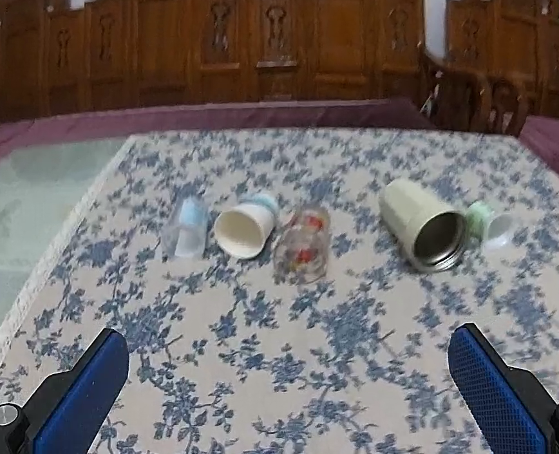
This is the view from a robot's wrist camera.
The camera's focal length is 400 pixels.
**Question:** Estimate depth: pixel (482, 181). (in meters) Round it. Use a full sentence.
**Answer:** From the viewpoint of this photo, pixel (482, 181) is 0.71 m away.

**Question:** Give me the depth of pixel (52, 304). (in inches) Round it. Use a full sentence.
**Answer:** The distance between the lens and pixel (52, 304) is 18 in.

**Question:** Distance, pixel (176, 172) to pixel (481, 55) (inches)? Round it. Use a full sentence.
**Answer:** The 3D distance between pixel (176, 172) and pixel (481, 55) comes to 55 in.

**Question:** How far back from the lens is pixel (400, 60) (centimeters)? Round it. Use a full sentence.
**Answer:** The depth of pixel (400, 60) is 143 cm.

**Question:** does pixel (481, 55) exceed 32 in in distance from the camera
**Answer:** yes

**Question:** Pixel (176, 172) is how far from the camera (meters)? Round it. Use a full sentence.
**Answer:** The camera sees pixel (176, 172) at a depth of 0.74 m.

